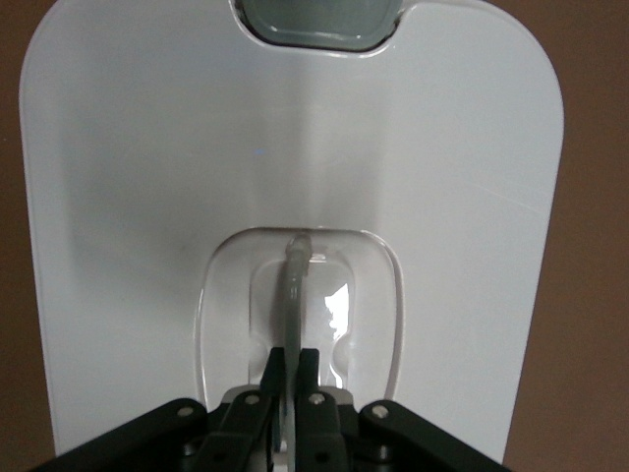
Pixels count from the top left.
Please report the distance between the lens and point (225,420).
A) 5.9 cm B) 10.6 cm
B)
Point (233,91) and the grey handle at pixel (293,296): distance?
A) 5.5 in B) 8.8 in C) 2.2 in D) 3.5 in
D)
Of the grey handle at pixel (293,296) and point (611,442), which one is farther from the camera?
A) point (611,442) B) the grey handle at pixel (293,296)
A)
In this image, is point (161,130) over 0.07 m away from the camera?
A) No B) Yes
B)
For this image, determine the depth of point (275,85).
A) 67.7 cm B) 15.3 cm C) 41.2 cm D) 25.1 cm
B)
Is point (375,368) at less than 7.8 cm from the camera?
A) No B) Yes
A)
